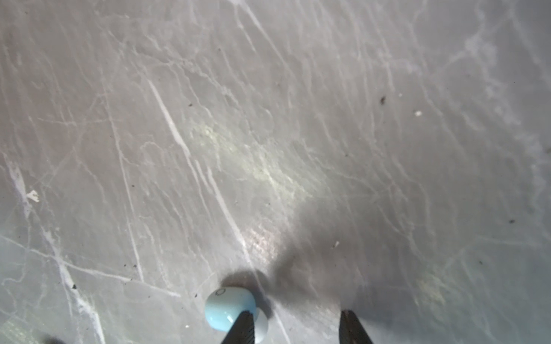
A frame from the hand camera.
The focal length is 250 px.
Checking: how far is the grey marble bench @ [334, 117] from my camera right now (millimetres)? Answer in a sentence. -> The camera is separated from the grey marble bench @ [334, 117] by 89 millimetres.
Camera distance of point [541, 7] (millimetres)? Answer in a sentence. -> The estimated depth of point [541, 7] from the camera is 67 millimetres.
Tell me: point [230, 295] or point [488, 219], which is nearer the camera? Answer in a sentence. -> In the depth comparison of point [230, 295] and point [488, 219], the closer one is point [488, 219].
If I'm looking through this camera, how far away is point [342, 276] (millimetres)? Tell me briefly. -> The depth of point [342, 276] is 97 millimetres.
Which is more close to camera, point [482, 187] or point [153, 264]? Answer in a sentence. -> Of point [482, 187] and point [153, 264], the lower depth value goes to point [482, 187].
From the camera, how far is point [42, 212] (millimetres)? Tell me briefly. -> The photo places point [42, 212] at a depth of 141 millimetres.
